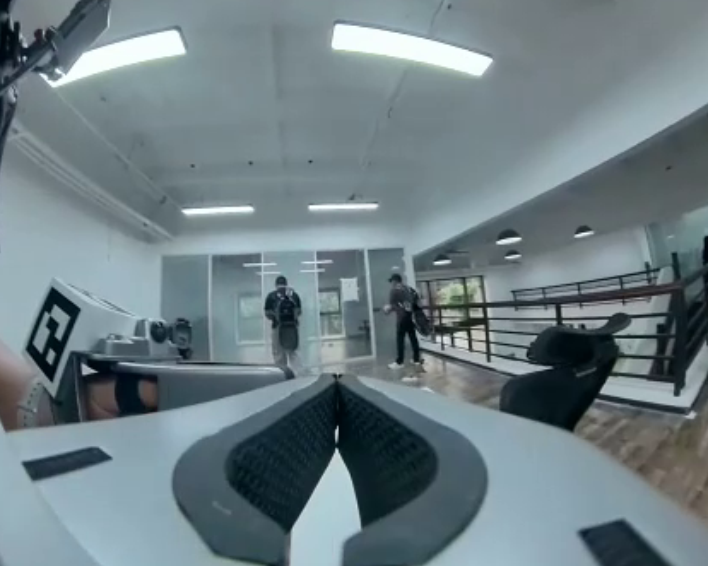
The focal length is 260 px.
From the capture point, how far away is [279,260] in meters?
4.994

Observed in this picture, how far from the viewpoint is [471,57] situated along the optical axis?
4.441ft

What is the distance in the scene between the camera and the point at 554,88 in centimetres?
189.6

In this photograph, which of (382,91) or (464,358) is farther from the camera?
(464,358)

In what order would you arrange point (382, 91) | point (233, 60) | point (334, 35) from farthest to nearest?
point (382, 91) > point (233, 60) > point (334, 35)

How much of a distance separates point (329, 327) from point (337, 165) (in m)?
3.118

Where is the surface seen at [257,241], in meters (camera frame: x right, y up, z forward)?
(-1.931, 0.796, 4.896)

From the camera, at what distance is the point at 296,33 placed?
171.2cm

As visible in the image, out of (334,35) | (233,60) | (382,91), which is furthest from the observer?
(382,91)

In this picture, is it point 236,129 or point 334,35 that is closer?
point 334,35

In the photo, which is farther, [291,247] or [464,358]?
[291,247]

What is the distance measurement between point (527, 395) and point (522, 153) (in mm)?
3049

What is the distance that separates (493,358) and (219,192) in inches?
225.65

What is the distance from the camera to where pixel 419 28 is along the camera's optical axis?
1.722 meters

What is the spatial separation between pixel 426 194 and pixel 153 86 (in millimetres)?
4791

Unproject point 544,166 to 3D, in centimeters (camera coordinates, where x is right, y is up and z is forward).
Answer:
(212.6, 120.9, 231.8)

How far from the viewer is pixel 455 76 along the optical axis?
2.329m

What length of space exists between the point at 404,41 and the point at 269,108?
2.160 meters

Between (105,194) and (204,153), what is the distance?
5.326 feet

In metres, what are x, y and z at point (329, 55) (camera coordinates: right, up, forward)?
(-0.229, 2.317, 2.037)

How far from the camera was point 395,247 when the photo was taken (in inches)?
216.02

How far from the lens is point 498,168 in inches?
117.94

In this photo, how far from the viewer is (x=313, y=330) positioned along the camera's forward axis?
5065 mm
